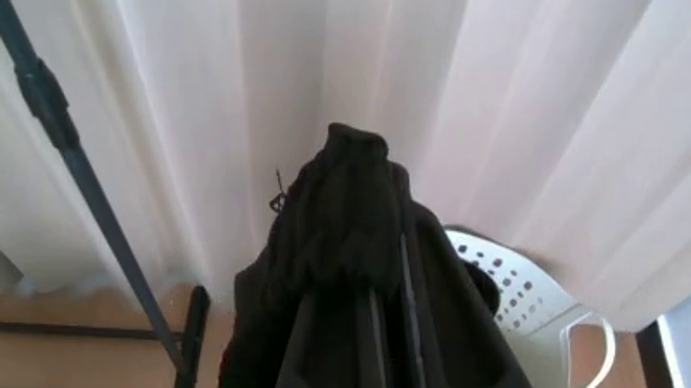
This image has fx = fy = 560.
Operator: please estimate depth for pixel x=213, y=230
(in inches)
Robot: Depth: 41.0 in.
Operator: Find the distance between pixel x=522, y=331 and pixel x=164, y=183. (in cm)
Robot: approx 73.2 cm
